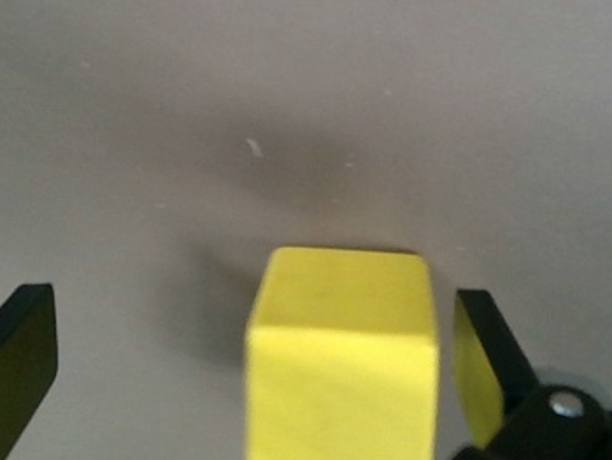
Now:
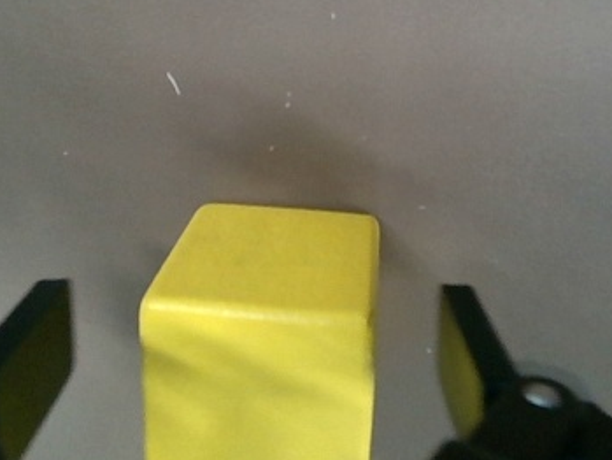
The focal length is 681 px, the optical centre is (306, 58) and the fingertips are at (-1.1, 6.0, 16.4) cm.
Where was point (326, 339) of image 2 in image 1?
[396, 357]
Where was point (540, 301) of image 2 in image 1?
[561, 323]
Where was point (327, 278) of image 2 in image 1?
[392, 308]
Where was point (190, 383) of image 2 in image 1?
[287, 396]
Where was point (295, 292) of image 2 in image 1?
[368, 319]
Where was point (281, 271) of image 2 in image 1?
[354, 302]
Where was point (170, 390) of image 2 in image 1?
[271, 402]
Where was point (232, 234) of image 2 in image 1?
[309, 272]
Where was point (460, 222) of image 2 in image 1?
[493, 259]
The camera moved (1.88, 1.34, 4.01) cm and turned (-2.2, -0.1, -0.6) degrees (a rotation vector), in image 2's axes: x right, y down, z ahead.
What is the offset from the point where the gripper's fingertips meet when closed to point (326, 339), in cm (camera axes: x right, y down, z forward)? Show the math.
Match in image 1: (396, 357)
Lens distortion: small
Without the rotation = (396, 357) rotated by (2.2, 0.1, 0.6) degrees = (393, 327)
Parallax in x = 393 - 326 = 67 px
Pixels from centre = 393 - 306 = 87 px
Depth = (focal length * move right - pixels from centre * move ahead) / parallax = (681 * 1.88 - 87 * 4.01) / 67 = (1280.28 - 348.87) / 67 = 931.41 / 67 = 13.9 cm
Right of the camera = (x - centre x) * depth / focal length = (326 - 306) * 13.9 / 681 = 0.4 cm
Down from the camera = (y - centre y) * depth / focal length = (339 - 58) * 13.9 / 681 = 5.7 cm
Offset = (right, down, depth) - fingertips = (0.4, 5.7, 13.9) - (-1.1, 6.0, 16.4) = (1.5, -0.3, -2.5) cm
Would the fingertips close on that exact spot? yes
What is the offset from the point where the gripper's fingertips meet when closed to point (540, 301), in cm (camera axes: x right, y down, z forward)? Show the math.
Match in image 1: (561, 323)
Lens distortion: small
Without the rotation = (561, 323) rotated by (2.2, 0.1, 0.6) degrees = (556, 296)
Parallax in x = 556 - 540 = 16 px
Pixels from centre = 556 - 306 = 250 px
Depth = (focal length * move right - pixels from centre * move ahead) / parallax = (681 * 1.88 - 250 * 4.01) / 16 = (1280.28 - 1002.5) / 16 = 277.78 / 16 = 17.4 cm
Right of the camera = (x - centre x) * depth / focal length = (540 - 306) * 17.4 / 681 = 6.0 cm
Down from the camera = (y - centre y) * depth / focal length = (301 - 58) * 17.4 / 681 = 6.2 cm
Offset = (right, down, depth) - fingertips = (6.0, 6.2, 17.4) - (-1.1, 6.0, 16.4) = (7.1, 0.2, 1.0) cm
Would the fingertips close on that exact spot? no
